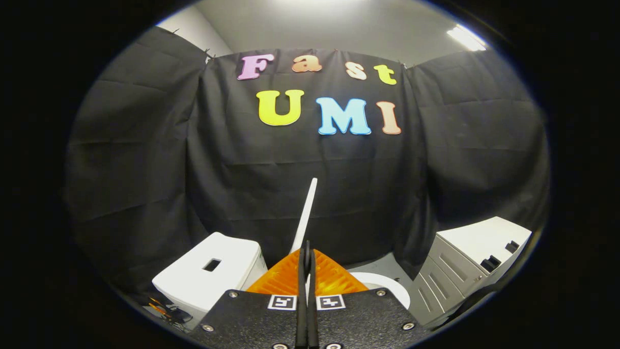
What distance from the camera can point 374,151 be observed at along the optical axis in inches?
43.44

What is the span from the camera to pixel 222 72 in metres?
0.942

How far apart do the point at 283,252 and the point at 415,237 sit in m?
1.089

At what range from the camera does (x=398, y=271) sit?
961mm

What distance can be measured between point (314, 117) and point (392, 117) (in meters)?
0.603

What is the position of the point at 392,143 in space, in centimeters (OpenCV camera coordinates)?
(61.2, -26.6, 111.7)

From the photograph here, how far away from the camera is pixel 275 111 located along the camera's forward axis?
1023 millimetres

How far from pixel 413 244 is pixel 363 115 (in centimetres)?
126.3

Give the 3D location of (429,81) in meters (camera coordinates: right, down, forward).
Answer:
(1.041, -0.962, 0.949)

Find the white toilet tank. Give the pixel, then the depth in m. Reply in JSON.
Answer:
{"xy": [211, 276], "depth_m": 0.286}

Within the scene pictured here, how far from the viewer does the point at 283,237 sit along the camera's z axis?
105.3 centimetres

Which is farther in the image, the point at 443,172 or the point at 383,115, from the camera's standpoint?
the point at 383,115

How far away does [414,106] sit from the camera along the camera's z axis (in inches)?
43.68

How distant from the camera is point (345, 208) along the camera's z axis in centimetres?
109.1

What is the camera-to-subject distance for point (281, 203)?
1.041 m

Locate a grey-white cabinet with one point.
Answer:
(476,259)

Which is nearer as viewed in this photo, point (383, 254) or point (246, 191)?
point (246, 191)

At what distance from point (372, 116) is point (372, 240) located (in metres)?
1.074

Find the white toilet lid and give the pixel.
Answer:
(306, 215)

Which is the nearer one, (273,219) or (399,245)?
(273,219)
